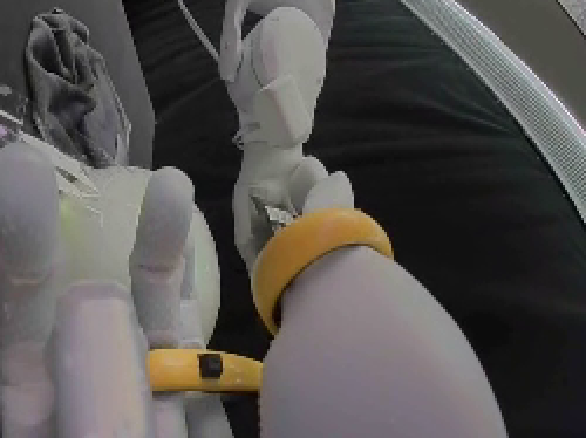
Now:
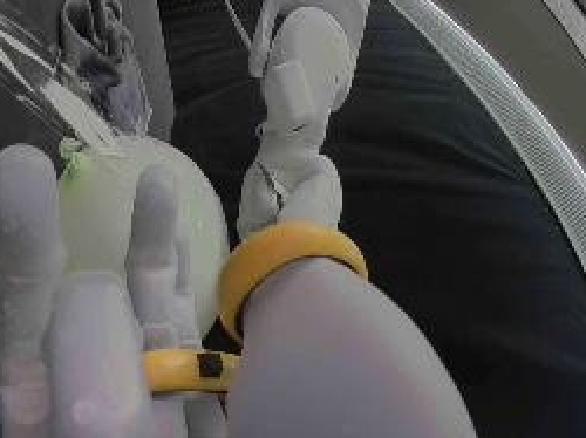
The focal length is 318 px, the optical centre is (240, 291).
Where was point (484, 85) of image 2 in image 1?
[464, 41]
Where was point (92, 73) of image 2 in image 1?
[64, 106]
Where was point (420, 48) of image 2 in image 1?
[397, 13]
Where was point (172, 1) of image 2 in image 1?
[141, 5]
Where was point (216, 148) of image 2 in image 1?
[202, 148]
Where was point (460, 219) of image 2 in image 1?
[452, 180]
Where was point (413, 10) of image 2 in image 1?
out of view
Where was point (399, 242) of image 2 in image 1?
[393, 213]
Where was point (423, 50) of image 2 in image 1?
[399, 15]
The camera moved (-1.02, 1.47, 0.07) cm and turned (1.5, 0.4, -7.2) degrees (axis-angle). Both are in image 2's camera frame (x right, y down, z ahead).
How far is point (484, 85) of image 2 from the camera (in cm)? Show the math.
In image 1: (464, 41)
Lens distortion: too large to triangulate
Depth ≈ 140.5 cm
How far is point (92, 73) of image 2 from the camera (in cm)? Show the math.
In image 1: (64, 106)
Lens distortion: too large to triangulate
Depth ≈ 31.2 cm
